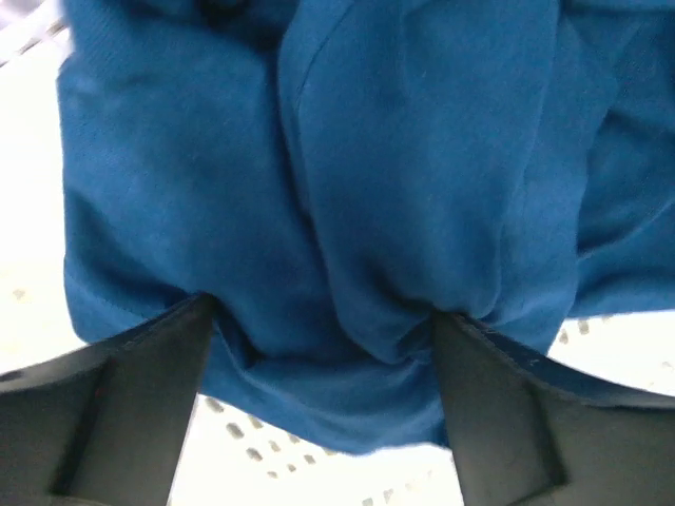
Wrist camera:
When the spot at pixel (628, 448) and the dark navy-blue t-shirt at (401, 158) are compared by distance to the camera, the closer is the spot at pixel (628, 448).
Between the basket at (317, 464) and the spot at pixel (63, 115), the greater distance from the camera belongs to the basket at (317, 464).
The spot at pixel (45, 97) has a depth from the camera of twelve centimetres.
The 3D distance between the dark navy-blue t-shirt at (401, 158) and the basket at (317, 464) comes to fifteen centimetres.
The distance between the lens and the spot at pixel (190, 213) is eleven centimetres.
In camera coordinates, the spot at pixel (36, 415) has a depth of six centimetres.
distance from the spot at pixel (36, 415) to the spot at pixel (45, 97) is roughly ten centimetres
